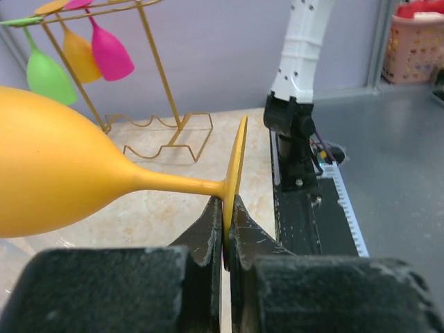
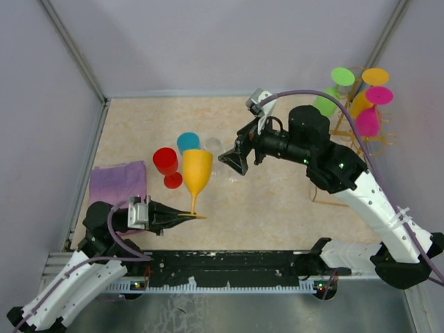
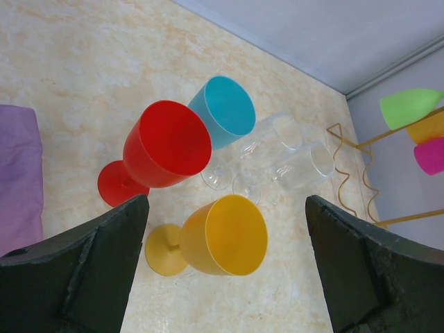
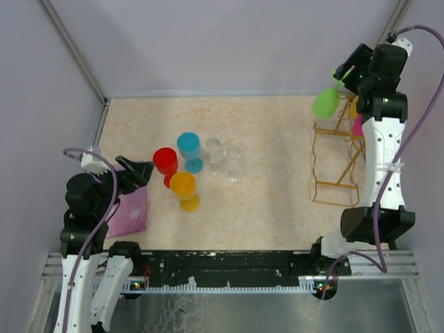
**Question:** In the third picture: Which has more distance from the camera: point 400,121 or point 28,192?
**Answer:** point 400,121

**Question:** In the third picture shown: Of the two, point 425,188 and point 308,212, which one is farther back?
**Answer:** point 425,188

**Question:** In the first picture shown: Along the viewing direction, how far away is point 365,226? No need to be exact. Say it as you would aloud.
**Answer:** four hundred thirty-three millimetres

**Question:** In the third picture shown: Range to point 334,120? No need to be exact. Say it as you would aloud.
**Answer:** eight hundred sixty-five millimetres

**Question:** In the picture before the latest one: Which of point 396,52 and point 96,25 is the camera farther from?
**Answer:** point 396,52

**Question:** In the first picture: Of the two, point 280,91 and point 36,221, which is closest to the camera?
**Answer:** point 36,221

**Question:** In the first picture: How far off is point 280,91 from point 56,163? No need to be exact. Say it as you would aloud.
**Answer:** four hundred twenty-three millimetres

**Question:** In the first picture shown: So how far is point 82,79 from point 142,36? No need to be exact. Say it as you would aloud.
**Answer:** two hundred thirteen millimetres

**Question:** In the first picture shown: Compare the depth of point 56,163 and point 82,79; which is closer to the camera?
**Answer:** point 56,163

